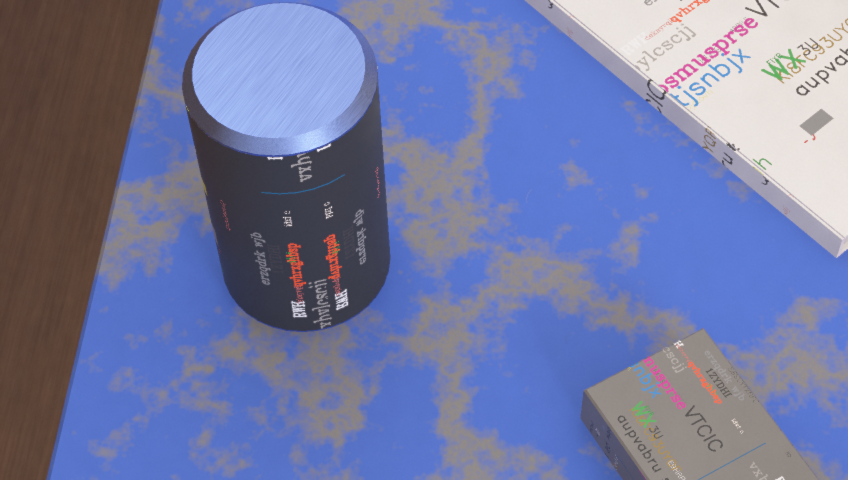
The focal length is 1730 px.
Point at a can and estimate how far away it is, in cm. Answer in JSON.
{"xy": [291, 162], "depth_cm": 56.8}
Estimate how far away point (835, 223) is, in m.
0.670
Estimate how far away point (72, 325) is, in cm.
150.9
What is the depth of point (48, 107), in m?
1.393
